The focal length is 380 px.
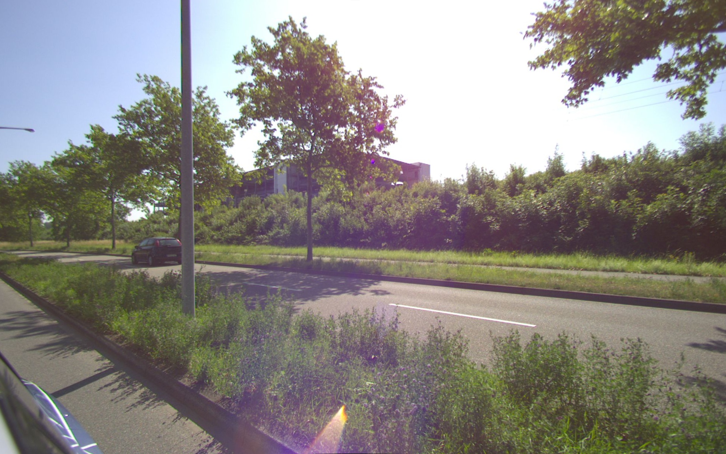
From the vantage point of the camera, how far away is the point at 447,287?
10.2m

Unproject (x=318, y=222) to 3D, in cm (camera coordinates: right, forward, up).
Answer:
(-368, 3619, 30)

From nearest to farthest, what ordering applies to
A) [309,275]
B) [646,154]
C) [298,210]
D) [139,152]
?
[309,275]
[646,154]
[139,152]
[298,210]

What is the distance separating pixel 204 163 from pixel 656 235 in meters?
26.2

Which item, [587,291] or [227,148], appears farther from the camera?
[227,148]

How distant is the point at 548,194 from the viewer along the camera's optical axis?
73.5ft

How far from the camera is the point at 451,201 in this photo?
28.0 m

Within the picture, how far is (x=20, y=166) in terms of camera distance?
57126 mm

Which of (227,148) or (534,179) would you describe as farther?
(227,148)

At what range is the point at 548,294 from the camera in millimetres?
8701

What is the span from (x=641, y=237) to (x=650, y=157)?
539cm

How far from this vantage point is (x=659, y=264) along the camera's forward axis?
13.0 metres

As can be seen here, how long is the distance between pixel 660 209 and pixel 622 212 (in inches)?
55.4

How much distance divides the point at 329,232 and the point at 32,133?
2557 cm

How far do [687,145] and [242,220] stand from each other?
4496 cm

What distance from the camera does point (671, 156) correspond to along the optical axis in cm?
2296

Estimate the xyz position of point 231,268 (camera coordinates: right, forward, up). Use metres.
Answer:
(-6.16, 18.41, -2.00)

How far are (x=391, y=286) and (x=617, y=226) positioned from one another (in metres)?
14.4

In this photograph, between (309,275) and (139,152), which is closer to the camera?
(309,275)

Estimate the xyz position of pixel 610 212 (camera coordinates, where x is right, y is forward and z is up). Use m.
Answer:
(12.44, 18.55, 0.64)

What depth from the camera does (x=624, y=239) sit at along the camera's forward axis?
60.2 feet

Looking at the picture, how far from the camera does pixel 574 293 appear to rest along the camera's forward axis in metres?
8.33

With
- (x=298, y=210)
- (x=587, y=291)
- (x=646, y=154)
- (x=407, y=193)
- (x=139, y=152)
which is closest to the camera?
(x=587, y=291)
